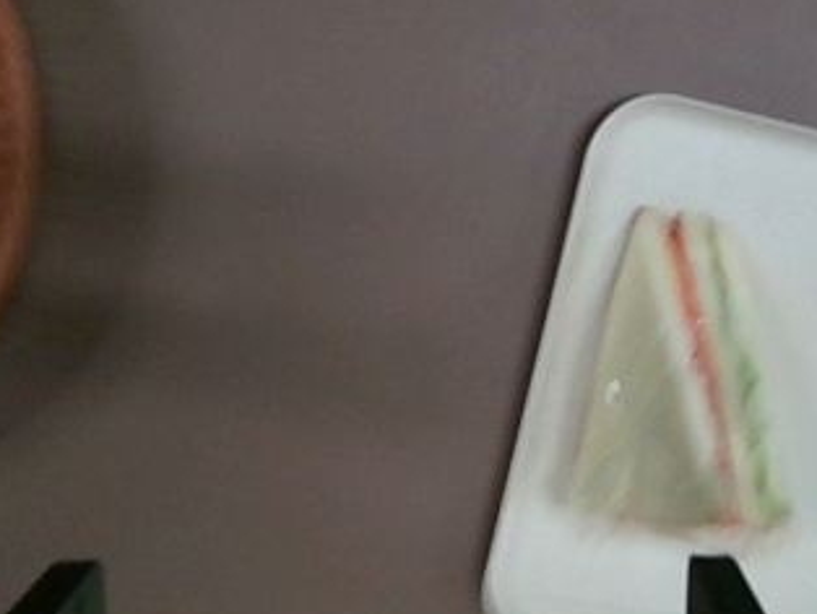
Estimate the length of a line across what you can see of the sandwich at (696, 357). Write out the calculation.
Physical span ~ 14.7 cm
Edge pixels: (675, 528), (714, 218)
Span in the image = sqrt((714 - 675)**2 + (528 - 218)**2) = 312 px
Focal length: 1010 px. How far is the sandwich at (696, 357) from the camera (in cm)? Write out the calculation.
Distance from the camera = focal length * physical span / span in the image = 1010 * 14.7 / 312 = 47.6 cm
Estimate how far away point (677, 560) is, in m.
0.484
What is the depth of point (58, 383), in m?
0.443
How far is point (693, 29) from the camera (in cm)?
47.0
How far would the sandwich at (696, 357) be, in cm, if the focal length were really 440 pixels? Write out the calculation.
Distance from the camera = focal length * physical span / span in the image = 440 * 14.7 / 312 = 20.7 cm
